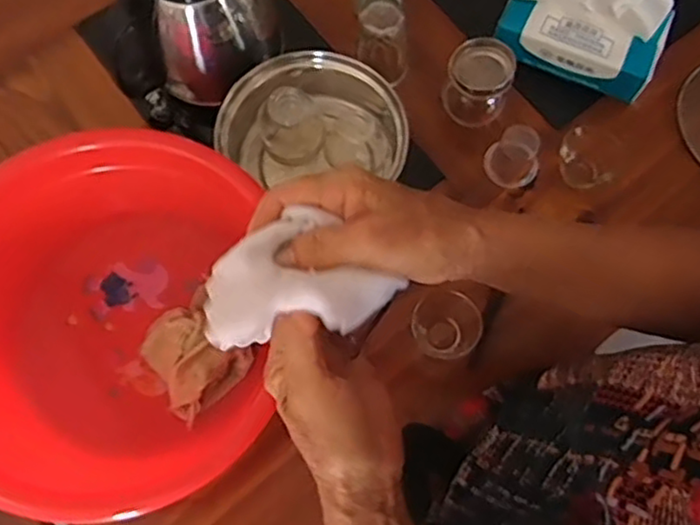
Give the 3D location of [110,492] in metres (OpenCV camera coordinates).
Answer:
(-0.175, 0.168, 0.508)

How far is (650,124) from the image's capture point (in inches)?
26.48

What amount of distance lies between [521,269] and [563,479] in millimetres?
113

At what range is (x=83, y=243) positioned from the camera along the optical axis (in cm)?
62.1

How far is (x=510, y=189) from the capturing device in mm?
657

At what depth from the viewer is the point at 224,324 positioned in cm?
34.3

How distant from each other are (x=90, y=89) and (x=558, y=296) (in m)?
0.514

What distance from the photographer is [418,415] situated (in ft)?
2.145

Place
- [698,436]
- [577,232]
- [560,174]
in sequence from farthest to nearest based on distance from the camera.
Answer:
[560,174] → [577,232] → [698,436]

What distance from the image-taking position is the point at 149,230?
0.646m

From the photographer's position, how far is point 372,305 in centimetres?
35.5

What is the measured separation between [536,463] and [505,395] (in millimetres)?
124

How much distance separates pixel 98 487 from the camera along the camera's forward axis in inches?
20.11

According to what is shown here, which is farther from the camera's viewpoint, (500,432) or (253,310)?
(500,432)

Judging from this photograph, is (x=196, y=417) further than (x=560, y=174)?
No

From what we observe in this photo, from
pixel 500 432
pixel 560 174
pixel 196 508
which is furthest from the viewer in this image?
pixel 560 174

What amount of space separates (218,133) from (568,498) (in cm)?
40.9

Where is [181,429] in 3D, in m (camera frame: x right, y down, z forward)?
(-0.143, 0.142, 0.588)

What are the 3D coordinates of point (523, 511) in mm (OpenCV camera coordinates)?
(88, 127, 344)

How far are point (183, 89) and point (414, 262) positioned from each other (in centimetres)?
41.2

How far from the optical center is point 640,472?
0.281 m

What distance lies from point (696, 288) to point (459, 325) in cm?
25.6

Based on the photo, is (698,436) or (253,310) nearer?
(698,436)
